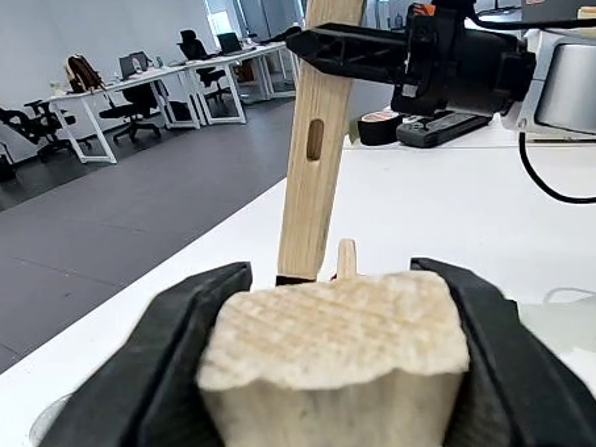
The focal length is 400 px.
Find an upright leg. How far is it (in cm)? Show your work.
Location: (334, 364)
Endpoints: (211, 416), (450, 416)
Apparent size = 450 - 211 = 239 px
Actual size ≈ 4.0 cm
Depth = focal length * actual size / apparent size = 400 * 4.0 / 239 = 6.7 cm
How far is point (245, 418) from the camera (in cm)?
6.6
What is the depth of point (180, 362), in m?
0.061
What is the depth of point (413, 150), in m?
0.805
